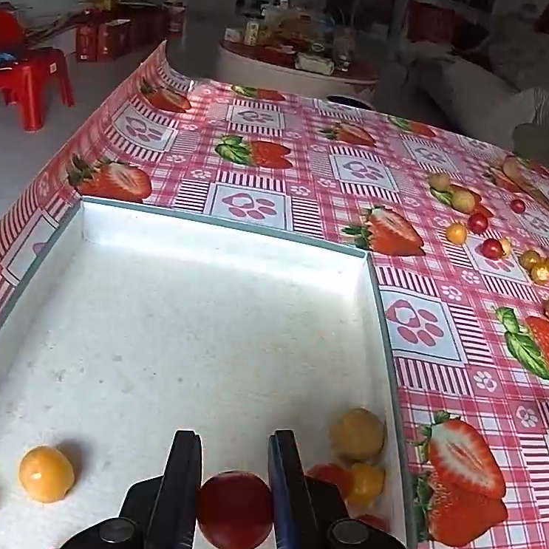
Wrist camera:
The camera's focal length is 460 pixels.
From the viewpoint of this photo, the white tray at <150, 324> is 0.27 meters away.
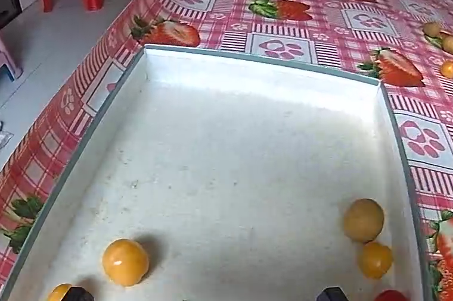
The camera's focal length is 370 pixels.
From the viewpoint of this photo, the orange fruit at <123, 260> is 0.18 meters away.
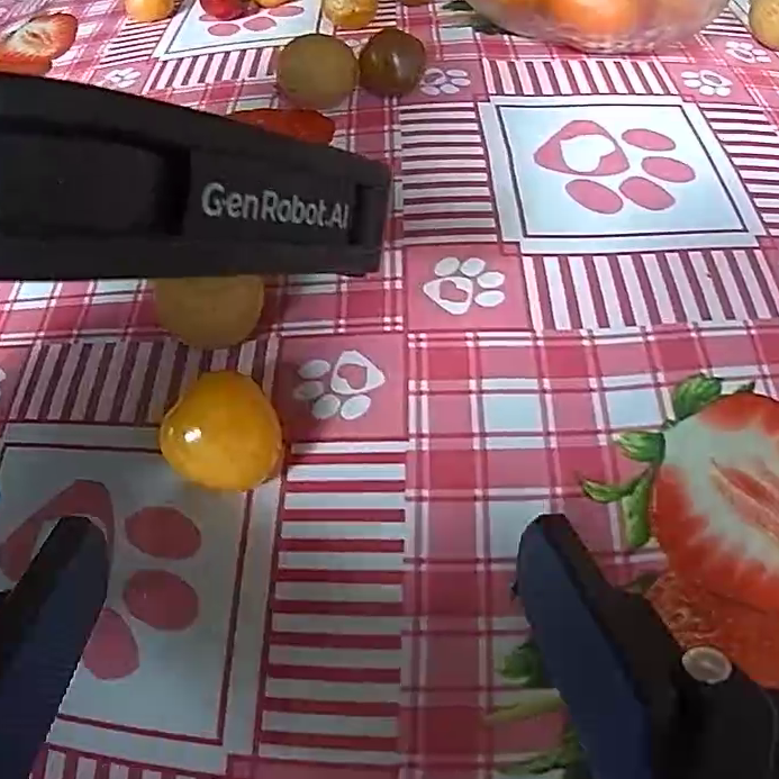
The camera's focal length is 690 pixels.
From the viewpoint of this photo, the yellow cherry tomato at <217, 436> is 0.13 meters away.
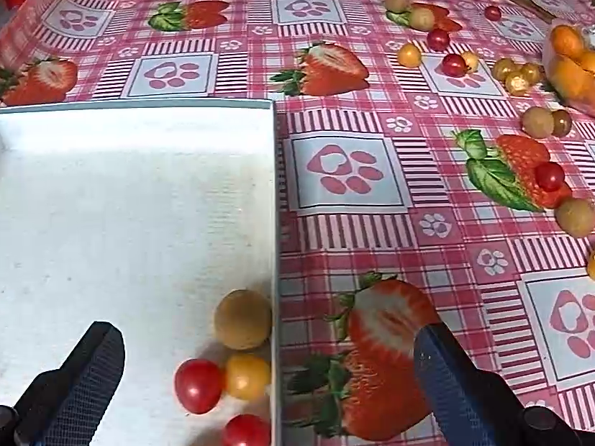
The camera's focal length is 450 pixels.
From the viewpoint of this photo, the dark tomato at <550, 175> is 0.26 meters away.
